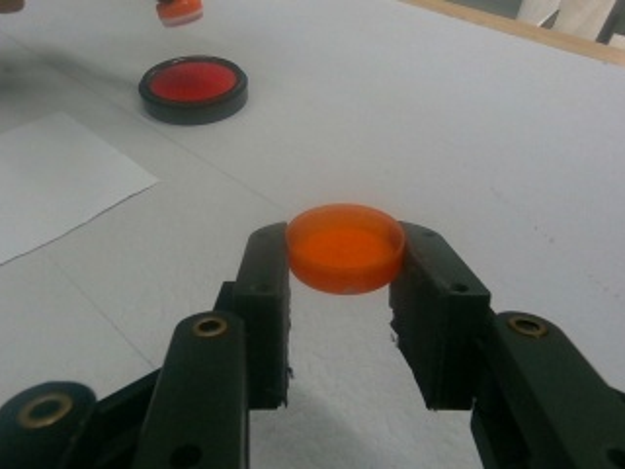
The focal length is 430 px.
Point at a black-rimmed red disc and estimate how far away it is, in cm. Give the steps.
Location: (194, 86)
Edge pixels: (139, 90), (245, 90)
Apparent span = 245 - 139 = 106 px
Actual span: about 6.5 cm
Distance from the camera = focal length * actual span / apparent span = 430 * 6.5 / 106 = 26.4 cm
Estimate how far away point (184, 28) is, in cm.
35.9
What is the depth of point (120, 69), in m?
0.308
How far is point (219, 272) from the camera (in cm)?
18.2
